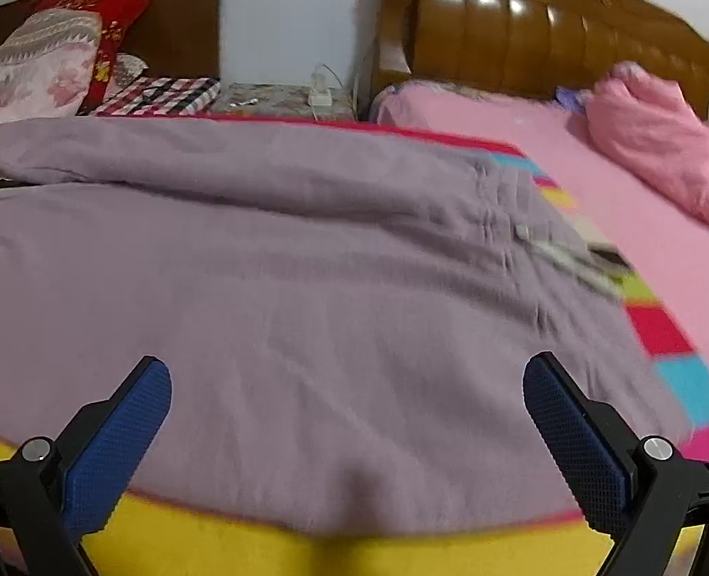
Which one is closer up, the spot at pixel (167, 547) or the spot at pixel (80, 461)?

The spot at pixel (80, 461)

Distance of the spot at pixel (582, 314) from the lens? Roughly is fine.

253mm

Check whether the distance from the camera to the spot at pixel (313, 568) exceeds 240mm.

No

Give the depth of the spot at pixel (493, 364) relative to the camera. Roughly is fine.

216mm

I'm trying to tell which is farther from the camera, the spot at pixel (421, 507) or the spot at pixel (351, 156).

The spot at pixel (351, 156)

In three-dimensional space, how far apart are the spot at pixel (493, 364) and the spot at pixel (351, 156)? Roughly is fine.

290mm

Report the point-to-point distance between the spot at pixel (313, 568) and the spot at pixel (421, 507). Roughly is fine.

49mm

